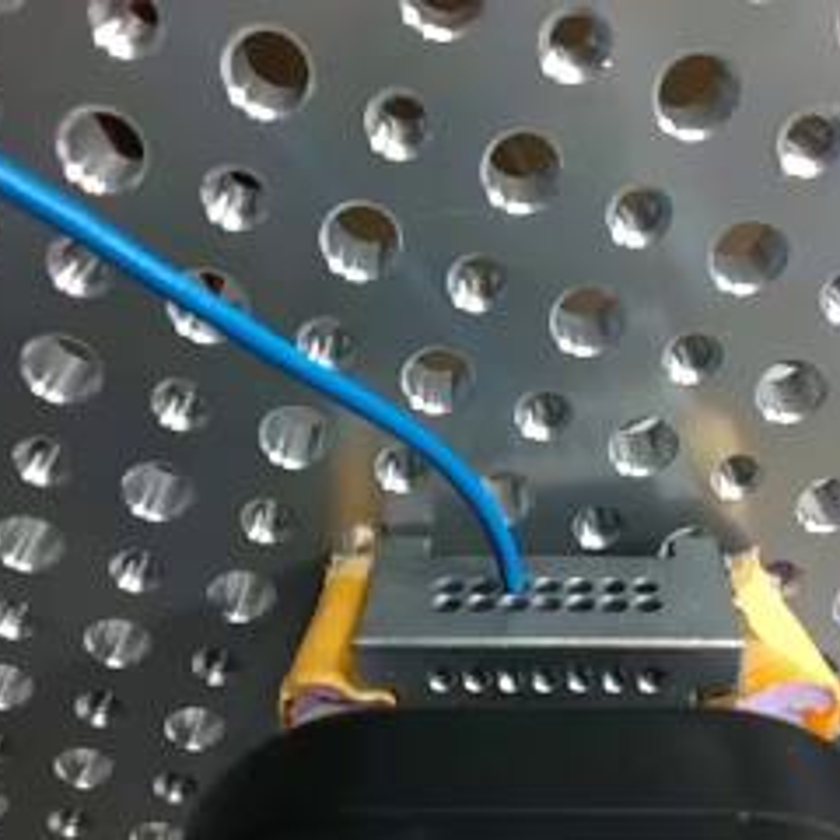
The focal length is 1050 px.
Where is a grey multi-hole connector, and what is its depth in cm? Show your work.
Pixel: (617, 635)
Endpoints: (362, 623), (736, 623)
Size in the image = 736 - 362 = 374 px
True size ~ 3.8 cm
Depth = focal length * true size / size in the image = 1050 * 3.8 / 374 = 10.7 cm
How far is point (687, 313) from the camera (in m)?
0.128
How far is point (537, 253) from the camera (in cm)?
12.3
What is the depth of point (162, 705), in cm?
16.0
